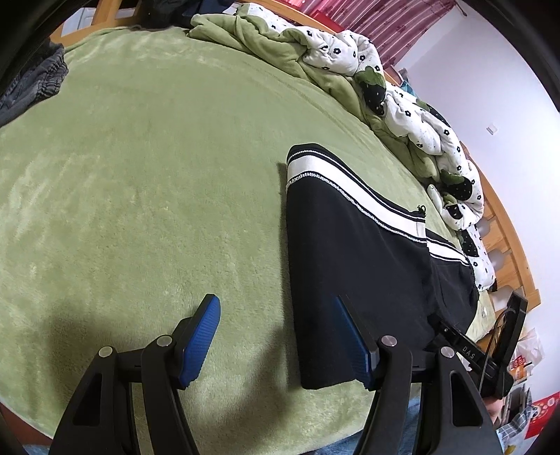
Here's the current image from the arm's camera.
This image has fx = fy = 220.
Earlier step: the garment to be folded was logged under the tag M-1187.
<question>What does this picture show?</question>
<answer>A gripper's view of a folded dark garment with a pale stripe lying on a bed, with a patterned quilt bunched up along the far side.</answer>
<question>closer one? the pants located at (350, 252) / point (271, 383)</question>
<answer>Point (271, 383)</answer>
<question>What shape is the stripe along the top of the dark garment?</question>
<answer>It is a long, narrow band that curves gently.</answer>
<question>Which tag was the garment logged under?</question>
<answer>The garment was logged under the tag M-1187.</answer>
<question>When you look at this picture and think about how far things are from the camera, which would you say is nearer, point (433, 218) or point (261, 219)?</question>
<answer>Point (261, 219)</answer>
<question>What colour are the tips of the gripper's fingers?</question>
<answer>Blue</answer>
